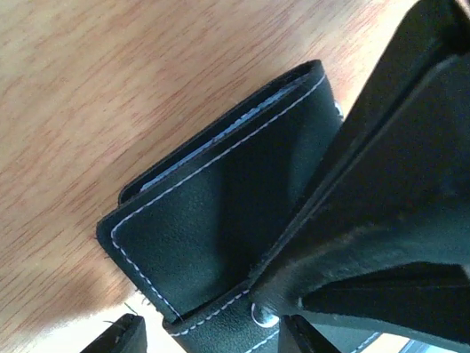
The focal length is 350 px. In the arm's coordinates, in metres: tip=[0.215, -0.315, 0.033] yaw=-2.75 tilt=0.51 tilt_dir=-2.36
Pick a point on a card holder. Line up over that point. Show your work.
Card holder: at (204, 222)
Going straight down, the gripper lands at: (201, 321)
Error right in the image ≈ 0.001 m
Error up in the image ≈ 0.030 m
Image right, in the arm's axes = (cos(yaw), sin(yaw)) = (cos(-2.75), sin(-2.75)) = (-0.924, -0.382)
Image up, in the arm's axes = (-sin(yaw), cos(yaw)) = (0.382, -0.924)
Move = error right × image right + error up × image up = 0.001 × (-0.924, -0.382) + 0.030 × (0.382, -0.924) = (0.011, -0.028) m
Goal = tip + move = (0.215, -0.315) + (0.011, -0.028) = (0.226, -0.343) m
Length of the move = √(0.011² + (-0.028)²) = 0.030 m
Lined up before the move (within 0.02 m)? 0.030 ≥ 0.02, so no
